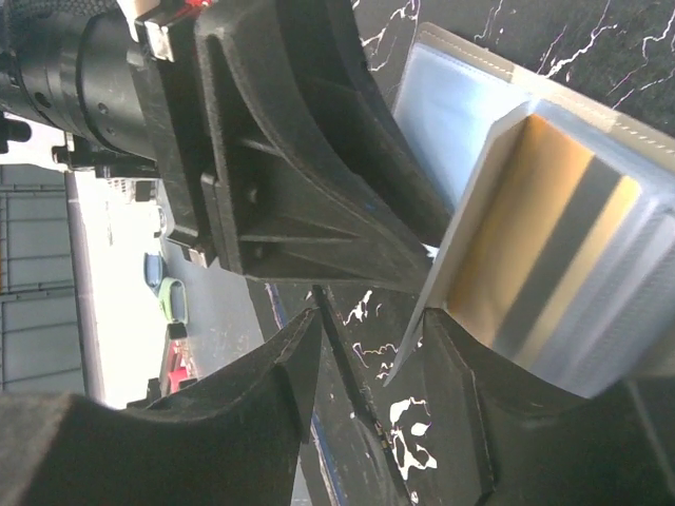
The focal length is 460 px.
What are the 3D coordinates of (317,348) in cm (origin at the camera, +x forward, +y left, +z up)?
(13.6, 0.5, -2.8)

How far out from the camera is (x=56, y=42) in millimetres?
154

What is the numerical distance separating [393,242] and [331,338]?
0.575 ft

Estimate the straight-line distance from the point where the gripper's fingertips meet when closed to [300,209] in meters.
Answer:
0.046

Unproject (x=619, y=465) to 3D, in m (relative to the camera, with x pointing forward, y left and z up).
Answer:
(0.033, -0.022, -0.016)

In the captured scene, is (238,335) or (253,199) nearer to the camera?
(253,199)

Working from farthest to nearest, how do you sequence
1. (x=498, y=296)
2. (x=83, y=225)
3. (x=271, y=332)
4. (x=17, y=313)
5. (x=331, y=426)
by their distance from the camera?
1. (x=83, y=225)
2. (x=17, y=313)
3. (x=271, y=332)
4. (x=331, y=426)
5. (x=498, y=296)

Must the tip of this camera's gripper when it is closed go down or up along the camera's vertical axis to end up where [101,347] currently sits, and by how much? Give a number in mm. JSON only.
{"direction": "down", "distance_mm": 403}

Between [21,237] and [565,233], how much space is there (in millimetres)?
2746

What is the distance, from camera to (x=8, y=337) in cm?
208.3

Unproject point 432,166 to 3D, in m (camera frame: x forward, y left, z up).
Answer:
(0.188, -0.040, 0.036)

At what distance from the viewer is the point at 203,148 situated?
0.498 ft

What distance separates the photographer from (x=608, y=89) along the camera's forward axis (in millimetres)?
135

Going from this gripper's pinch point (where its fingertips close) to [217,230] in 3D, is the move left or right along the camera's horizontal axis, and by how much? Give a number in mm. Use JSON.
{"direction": "left", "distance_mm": 49}

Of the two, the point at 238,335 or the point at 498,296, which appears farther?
the point at 238,335

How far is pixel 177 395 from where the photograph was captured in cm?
7.8

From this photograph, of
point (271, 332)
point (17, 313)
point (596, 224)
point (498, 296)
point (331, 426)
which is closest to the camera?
point (596, 224)

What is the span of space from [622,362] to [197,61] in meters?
0.148

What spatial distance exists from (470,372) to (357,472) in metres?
0.262

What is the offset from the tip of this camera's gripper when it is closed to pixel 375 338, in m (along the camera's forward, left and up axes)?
(0.120, -0.018, -0.032)

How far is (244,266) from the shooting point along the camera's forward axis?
17.6cm

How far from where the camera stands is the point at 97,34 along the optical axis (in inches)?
5.93

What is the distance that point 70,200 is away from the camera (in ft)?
8.389

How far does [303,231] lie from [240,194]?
0.091 feet

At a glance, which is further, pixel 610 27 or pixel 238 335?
pixel 238 335

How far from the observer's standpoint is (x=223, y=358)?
604 mm

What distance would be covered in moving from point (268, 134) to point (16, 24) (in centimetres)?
9.6
